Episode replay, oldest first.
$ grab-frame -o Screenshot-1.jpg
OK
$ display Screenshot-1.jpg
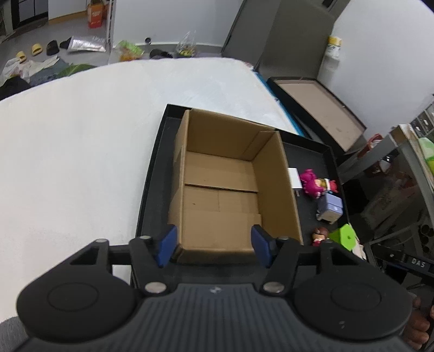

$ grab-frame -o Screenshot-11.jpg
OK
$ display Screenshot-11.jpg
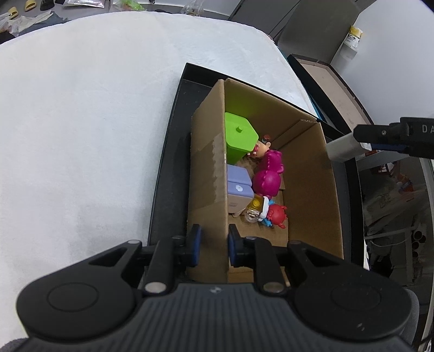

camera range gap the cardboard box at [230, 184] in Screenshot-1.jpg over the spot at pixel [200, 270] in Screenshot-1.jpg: 8 centimeters.
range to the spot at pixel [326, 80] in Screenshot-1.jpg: 82 centimeters.
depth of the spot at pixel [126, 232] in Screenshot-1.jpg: 27 centimeters.
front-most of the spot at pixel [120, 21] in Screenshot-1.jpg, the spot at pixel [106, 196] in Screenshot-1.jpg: The spot at pixel [106, 196] in Screenshot-1.jpg.
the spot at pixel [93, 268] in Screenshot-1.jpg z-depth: 6 centimeters.
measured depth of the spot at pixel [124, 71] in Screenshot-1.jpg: 43 centimeters.
